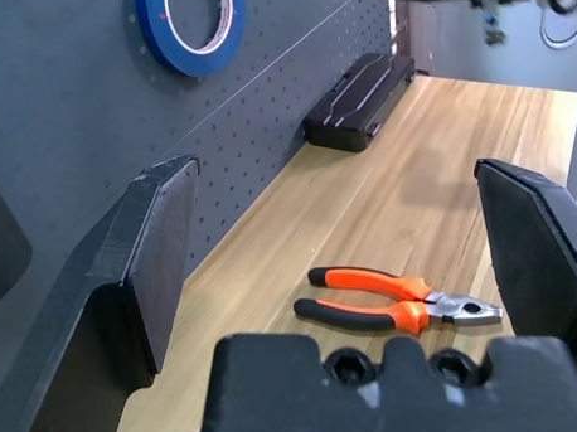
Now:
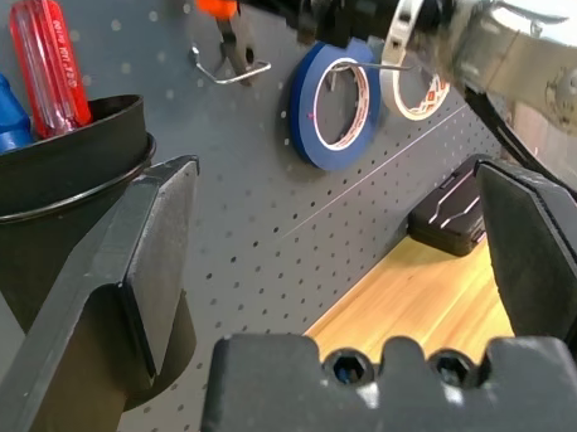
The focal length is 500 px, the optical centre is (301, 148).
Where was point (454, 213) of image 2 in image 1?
[347, 111]
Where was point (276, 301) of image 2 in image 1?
hidden
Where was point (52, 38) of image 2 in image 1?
out of view
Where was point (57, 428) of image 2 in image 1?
on the gripper
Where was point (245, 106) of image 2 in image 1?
[80, 11]
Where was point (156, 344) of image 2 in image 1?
on the gripper
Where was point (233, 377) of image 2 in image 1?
on the gripper
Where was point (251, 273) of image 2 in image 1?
hidden
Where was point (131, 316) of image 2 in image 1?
on the gripper
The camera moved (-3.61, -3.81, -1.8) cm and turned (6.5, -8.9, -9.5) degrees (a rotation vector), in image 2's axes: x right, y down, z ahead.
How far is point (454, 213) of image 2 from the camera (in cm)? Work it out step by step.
In image 1: (347, 111)
Lens distortion: small
With the camera's turn undone = (347, 111) rotated by (-6.5, 8.9, 9.5) degrees = (428, 182)
Disparity in y = 182 − 213 = -31 px
Pixels from centre = 182 − 148 = 34 px
Depth = (focal length × move down − pixels from centre × move ahead) ÷ disparity = (500 × (-3.81) − 34 × (-1.8)) ÷ (-31) = (-1905 − (-61.2)) ÷ (-31) = -1843.8 ÷ (-31) = 59.5 cm
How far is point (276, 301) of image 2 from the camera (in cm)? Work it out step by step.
In image 1: hidden, so can't triangulate
Depth ≈ 44.2 cm
